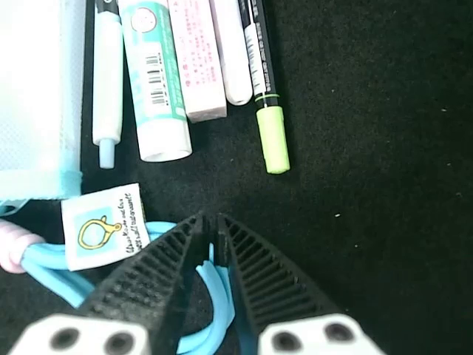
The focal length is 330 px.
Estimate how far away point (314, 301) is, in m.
0.086
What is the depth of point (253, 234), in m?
0.113
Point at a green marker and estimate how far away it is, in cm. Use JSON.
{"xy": [270, 116], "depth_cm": 13.5}
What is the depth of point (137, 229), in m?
0.130
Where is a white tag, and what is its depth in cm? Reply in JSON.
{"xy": [106, 232], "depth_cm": 12.9}
